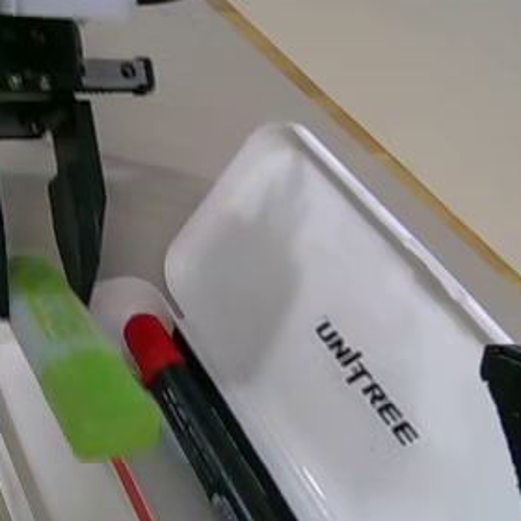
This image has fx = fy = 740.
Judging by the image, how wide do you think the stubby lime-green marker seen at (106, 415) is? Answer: 25 millimetres
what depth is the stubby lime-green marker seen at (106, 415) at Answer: 217 millimetres
